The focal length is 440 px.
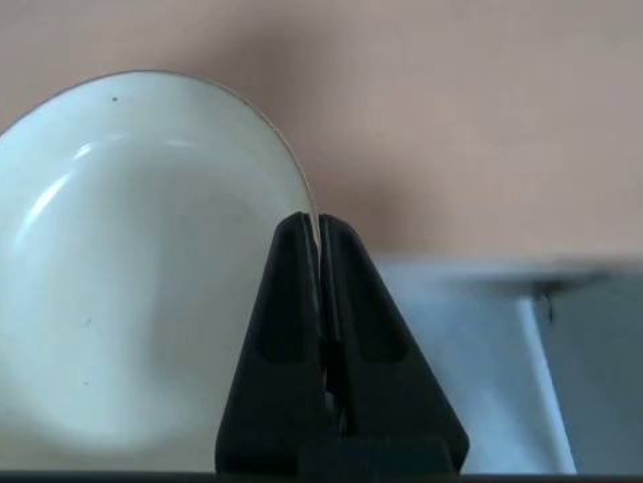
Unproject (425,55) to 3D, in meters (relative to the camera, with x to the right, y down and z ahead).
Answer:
(0.046, -0.083, 0.199)

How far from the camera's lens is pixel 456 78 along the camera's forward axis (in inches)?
7.57

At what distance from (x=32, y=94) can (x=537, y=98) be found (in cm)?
28.9

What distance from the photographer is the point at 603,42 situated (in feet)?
0.580

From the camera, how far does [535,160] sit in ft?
0.592

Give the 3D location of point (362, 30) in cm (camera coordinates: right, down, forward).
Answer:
(1.9, -10.2, 21.1)

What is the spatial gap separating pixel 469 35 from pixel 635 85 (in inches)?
2.58

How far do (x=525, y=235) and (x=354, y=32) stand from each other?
4.80 inches

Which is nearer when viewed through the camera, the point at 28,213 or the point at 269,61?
the point at 28,213

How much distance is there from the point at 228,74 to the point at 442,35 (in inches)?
4.27

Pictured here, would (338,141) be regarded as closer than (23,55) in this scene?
Yes

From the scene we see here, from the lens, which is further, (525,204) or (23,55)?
(23,55)

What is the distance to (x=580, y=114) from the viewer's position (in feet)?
0.580

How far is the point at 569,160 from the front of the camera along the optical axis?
0.178m

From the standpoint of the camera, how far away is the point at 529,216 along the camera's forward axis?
18.3cm

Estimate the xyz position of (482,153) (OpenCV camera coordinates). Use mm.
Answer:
(65, -36, 185)

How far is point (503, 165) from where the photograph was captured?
0.183m

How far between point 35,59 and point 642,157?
0.337m

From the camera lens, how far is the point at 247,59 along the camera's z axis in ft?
0.743

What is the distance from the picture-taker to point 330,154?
20.6 centimetres

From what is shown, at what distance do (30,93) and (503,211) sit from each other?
0.948 ft
